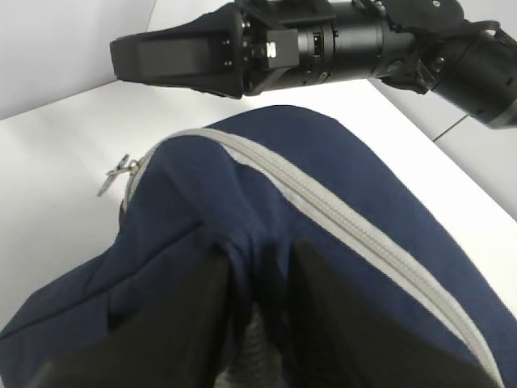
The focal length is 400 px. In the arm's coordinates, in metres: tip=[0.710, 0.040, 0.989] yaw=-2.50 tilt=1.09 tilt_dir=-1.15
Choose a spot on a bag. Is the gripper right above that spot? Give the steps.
Bag: pixel (354, 325)
Going straight down, the gripper lands at: (265, 285)
Offset right in the image ~ 0.000 m
Offset up in the image ~ -0.025 m
Image right, in the arm's axes = (cos(yaw), sin(yaw)) = (cos(-2.50), sin(-2.50)) = (-0.801, -0.598)
Image up, in the arm's axes = (-sin(yaw), cos(yaw)) = (0.598, -0.801)
Move = offset right * image right + offset up * image up = 0.000 * (-0.801, -0.598) + (-0.025) * (0.598, -0.801) = (-0.015, 0.020) m
New position = tip + move = (0.710, 0.040) + (-0.015, 0.020) = (0.695, 0.060) m
Length of the move = sqrt((-0.015)**2 + 0.020**2) = 0.025 m
Lined up (within 0.02 m)? 0.025 >= 0.02, so no
